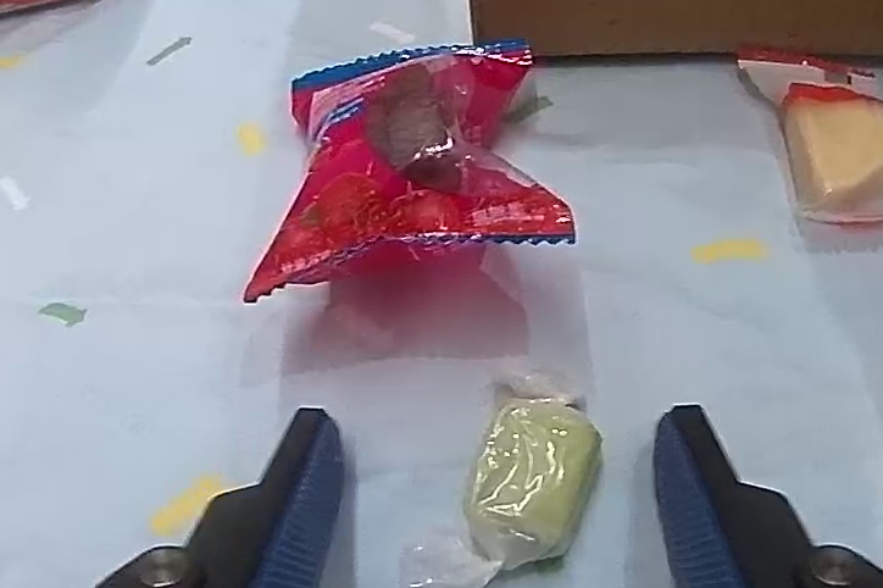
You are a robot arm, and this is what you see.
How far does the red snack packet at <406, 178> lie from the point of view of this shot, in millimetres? 130 millimetres.
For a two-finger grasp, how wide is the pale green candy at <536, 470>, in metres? Around 0.019 metres, I'd say.
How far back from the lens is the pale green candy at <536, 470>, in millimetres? I'd say 115 millimetres.
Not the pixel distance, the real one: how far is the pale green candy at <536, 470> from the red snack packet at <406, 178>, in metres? My estimate is 0.054 metres.
